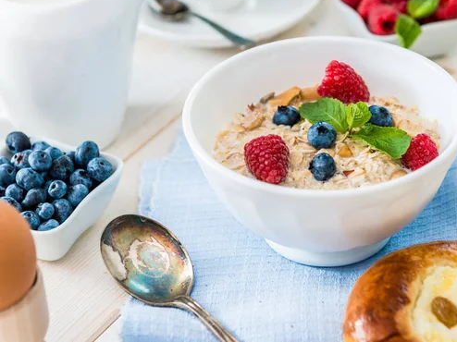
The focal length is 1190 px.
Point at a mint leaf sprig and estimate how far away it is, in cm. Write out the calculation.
Pixel: (356, 121)
Edge pixels: (302, 103), (408, 147)
Apparent size = sqrt((408 - 302)^2 + (147 - 103)^2) = 115 px
Actual size: about 5.9 cm
Depth = focal length * actual size / apparent size = 1190 * 5.9 / 115 = 61.1 cm
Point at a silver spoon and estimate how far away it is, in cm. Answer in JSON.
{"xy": [183, 10], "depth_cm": 82.2}
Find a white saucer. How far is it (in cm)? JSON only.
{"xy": [257, 12], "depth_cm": 82.8}
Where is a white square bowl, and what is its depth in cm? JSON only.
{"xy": [423, 43], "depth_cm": 77.5}
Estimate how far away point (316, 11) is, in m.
0.847
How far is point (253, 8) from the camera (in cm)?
83.3
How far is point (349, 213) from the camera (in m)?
0.575
